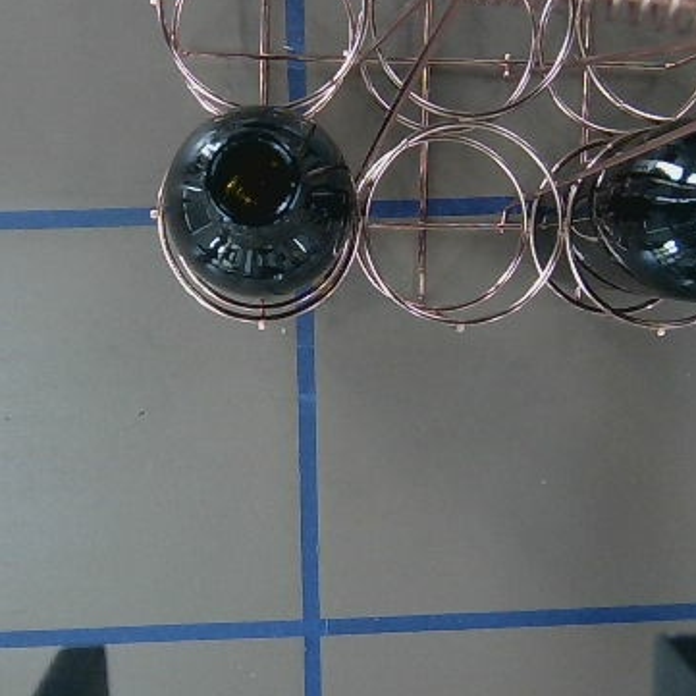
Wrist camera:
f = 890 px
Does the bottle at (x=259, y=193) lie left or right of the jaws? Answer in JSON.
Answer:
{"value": "left"}
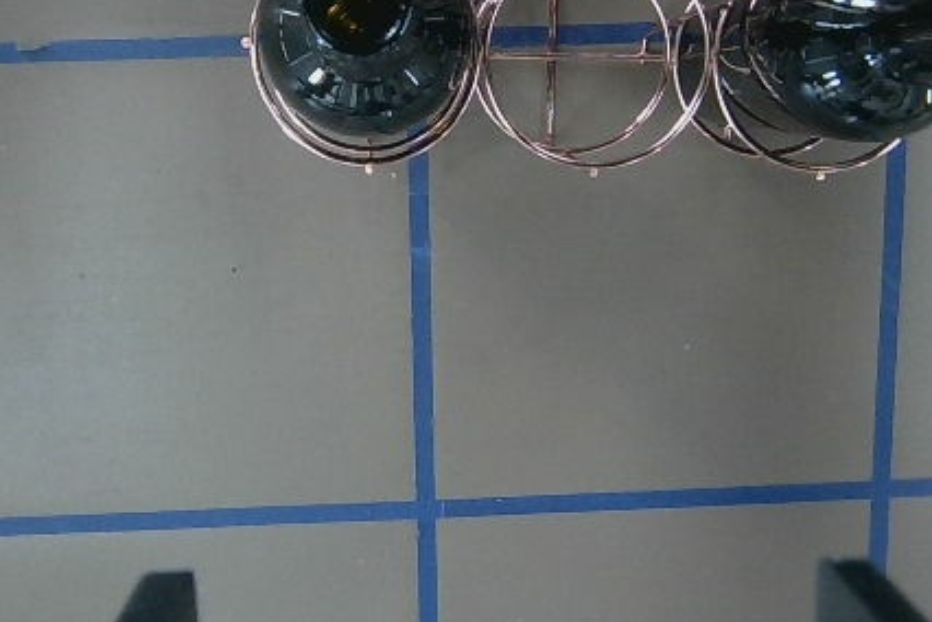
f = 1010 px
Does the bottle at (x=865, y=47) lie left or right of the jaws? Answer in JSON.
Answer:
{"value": "right"}
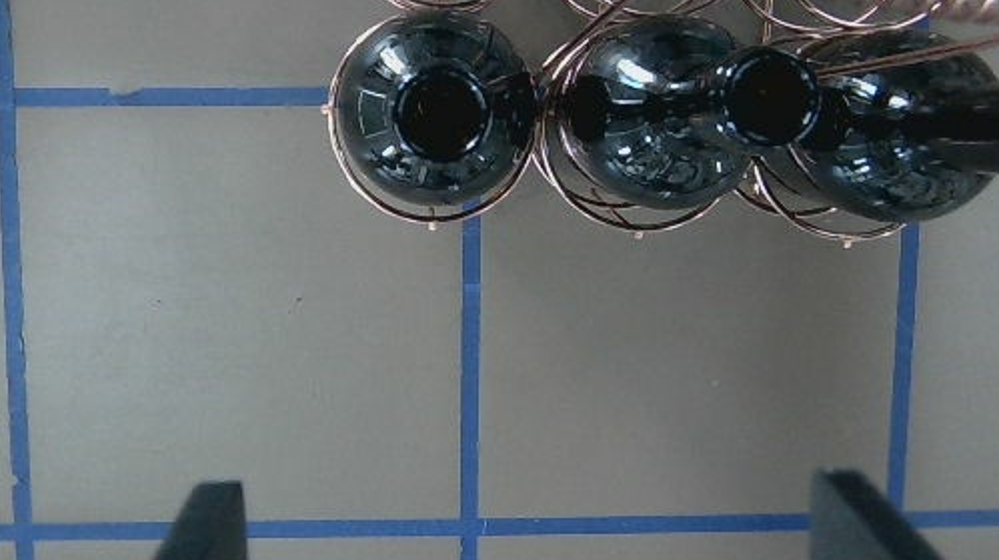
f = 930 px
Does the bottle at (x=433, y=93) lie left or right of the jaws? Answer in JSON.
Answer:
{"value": "left"}
